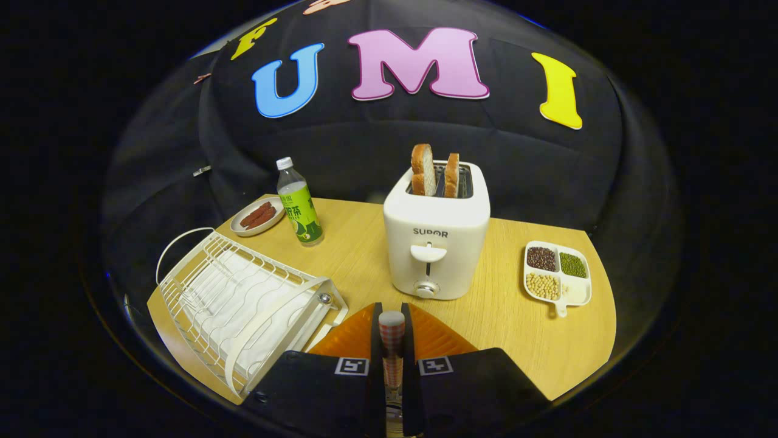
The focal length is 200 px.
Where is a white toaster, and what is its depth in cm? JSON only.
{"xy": [434, 237], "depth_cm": 20.0}
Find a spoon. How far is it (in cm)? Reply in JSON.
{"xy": [392, 334], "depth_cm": 9.2}
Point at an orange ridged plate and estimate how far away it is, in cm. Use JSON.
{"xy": [343, 340], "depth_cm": 8.6}
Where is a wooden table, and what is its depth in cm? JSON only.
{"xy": [516, 340], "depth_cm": 19.2}
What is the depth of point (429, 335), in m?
0.093
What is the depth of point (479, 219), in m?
0.187
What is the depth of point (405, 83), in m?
0.361
